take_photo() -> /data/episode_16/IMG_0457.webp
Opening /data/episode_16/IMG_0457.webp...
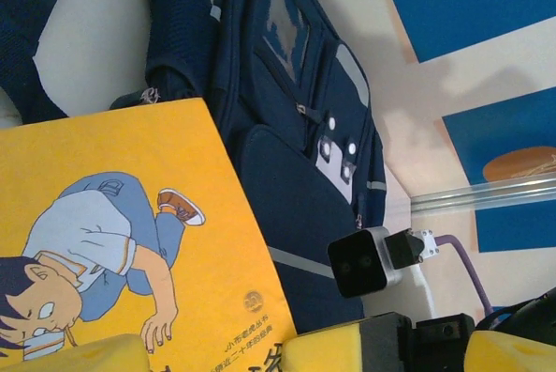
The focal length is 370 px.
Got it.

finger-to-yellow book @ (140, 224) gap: 9.6 centimetres
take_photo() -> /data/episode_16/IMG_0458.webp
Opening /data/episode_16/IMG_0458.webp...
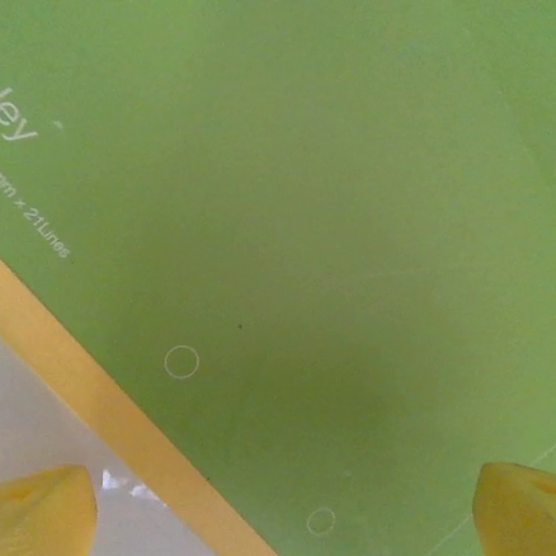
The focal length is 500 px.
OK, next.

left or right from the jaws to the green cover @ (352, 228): right
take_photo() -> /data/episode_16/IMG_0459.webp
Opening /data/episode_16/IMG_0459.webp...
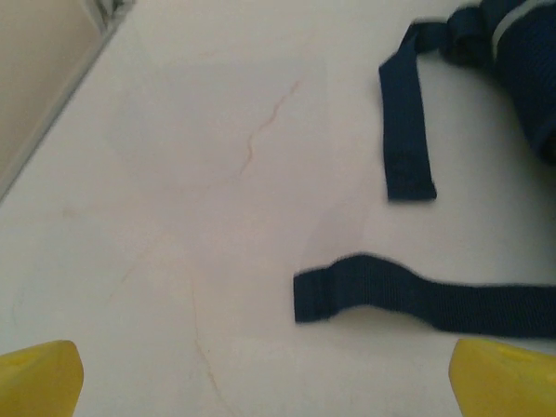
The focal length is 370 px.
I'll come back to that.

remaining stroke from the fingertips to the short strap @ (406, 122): 15.7 centimetres
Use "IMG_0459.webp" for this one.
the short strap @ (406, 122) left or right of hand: right
